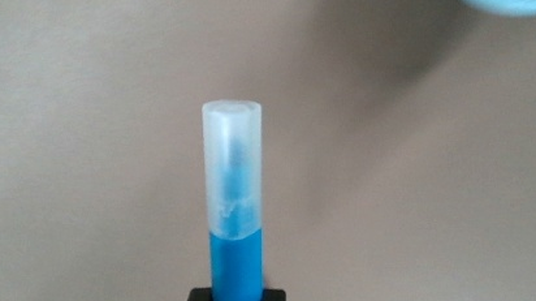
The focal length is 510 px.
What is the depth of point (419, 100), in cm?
31.2
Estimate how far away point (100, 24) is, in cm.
28.6
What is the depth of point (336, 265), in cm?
35.7
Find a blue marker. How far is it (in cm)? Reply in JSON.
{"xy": [232, 121], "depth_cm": 13.7}
